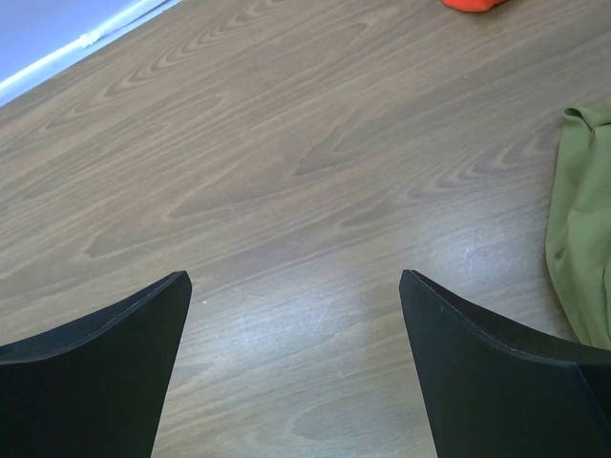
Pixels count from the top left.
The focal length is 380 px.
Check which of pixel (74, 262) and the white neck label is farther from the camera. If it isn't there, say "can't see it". can't see it
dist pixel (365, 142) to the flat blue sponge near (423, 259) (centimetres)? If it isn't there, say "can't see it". can't see it
